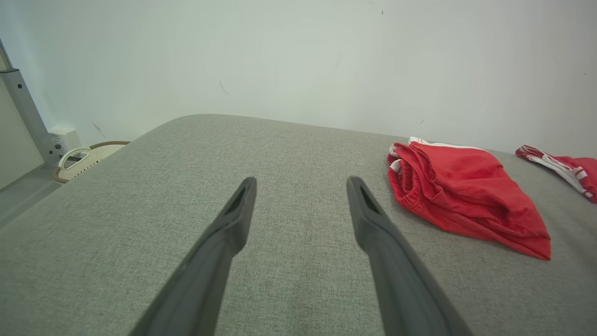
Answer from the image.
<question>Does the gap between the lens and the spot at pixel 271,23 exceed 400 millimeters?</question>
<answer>Yes.</answer>
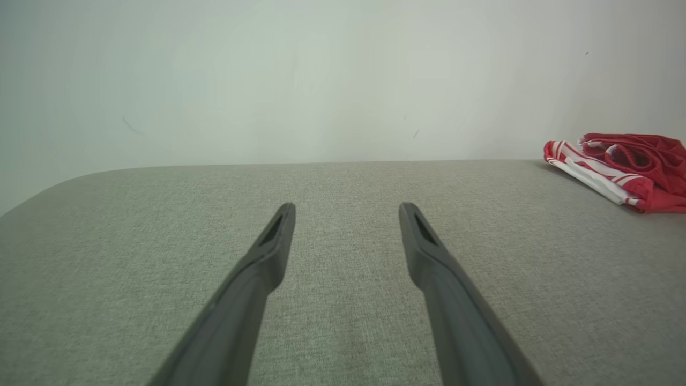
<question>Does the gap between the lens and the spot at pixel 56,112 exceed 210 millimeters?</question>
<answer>Yes.</answer>
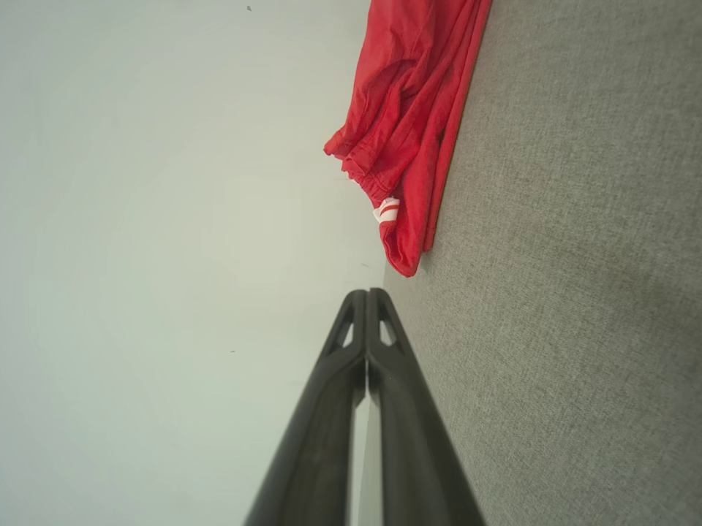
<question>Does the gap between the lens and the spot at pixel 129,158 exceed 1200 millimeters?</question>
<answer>No.</answer>
